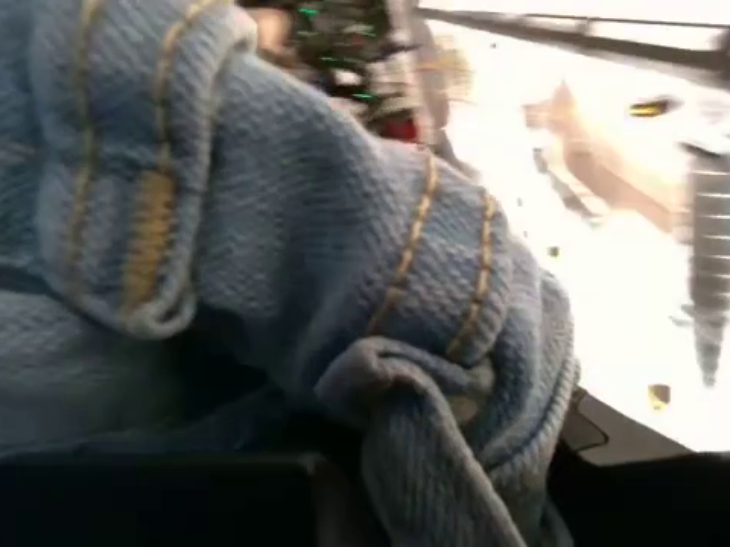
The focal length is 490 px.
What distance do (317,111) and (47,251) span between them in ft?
0.15

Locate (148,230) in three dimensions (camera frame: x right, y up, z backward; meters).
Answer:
(-0.034, 0.007, -0.078)

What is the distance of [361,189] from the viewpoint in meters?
0.08

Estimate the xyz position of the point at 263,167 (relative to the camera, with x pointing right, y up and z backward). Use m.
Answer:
(-0.016, 0.017, -0.079)

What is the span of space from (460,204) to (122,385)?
64 mm

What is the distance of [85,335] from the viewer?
80 mm

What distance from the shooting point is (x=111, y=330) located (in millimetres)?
81

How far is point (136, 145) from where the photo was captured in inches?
3.02

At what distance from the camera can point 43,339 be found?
78 mm

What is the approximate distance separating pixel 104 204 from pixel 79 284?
0.043 ft

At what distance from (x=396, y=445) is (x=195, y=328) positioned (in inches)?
1.59

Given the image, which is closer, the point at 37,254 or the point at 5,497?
the point at 5,497

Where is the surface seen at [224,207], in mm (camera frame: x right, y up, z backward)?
(-23, 11, -80)

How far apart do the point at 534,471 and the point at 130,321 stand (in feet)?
0.21

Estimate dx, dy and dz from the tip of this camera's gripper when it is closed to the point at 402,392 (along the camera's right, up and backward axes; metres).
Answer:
(-0.009, 0.002, 0.042)

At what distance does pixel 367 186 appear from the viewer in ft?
0.25

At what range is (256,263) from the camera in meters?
0.08

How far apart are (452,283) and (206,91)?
48mm

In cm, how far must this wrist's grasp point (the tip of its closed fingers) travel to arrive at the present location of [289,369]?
3.8

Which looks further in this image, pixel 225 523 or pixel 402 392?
pixel 402 392

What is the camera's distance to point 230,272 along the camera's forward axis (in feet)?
0.27

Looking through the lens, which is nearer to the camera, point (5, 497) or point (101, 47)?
point (5, 497)

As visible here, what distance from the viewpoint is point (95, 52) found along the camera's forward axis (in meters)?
0.07
